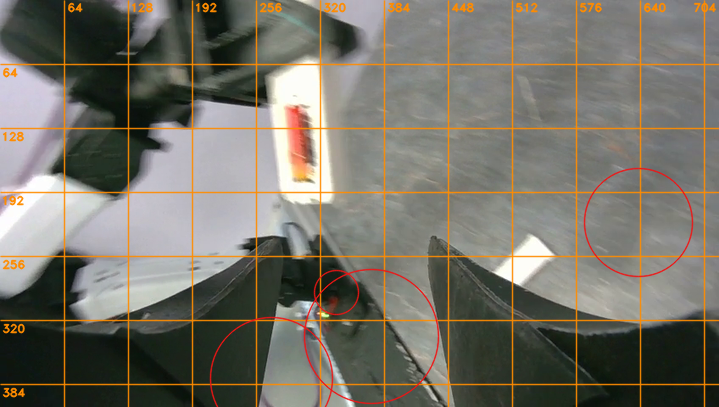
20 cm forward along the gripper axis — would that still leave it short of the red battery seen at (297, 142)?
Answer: Nope.
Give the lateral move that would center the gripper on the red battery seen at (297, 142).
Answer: Left 3.2 cm.
